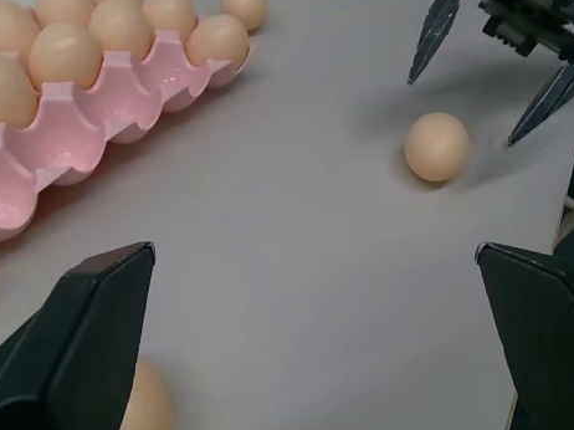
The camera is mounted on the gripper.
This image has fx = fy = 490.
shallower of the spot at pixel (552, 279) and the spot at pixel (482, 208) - The spot at pixel (552, 279)
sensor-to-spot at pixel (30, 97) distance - 248mm
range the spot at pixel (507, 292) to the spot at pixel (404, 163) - 235mm
